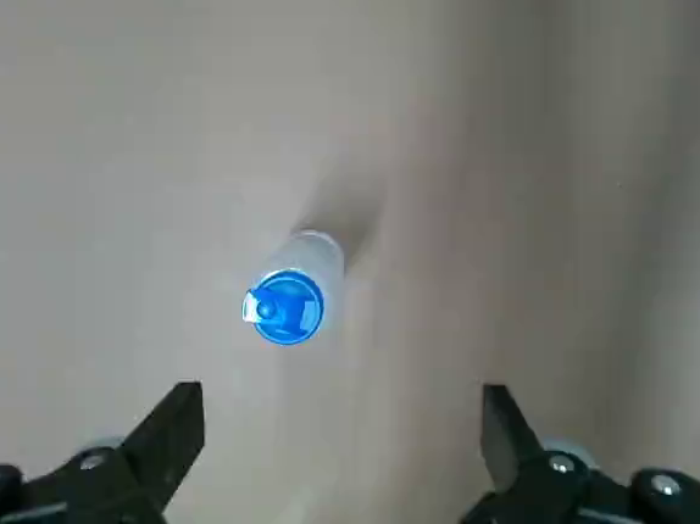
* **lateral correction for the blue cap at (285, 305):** Left.
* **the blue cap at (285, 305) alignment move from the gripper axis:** 6.9 cm to the left / 3.9 cm down.
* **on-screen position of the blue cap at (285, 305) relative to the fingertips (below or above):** Above.
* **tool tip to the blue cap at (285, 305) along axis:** 25.0 cm.
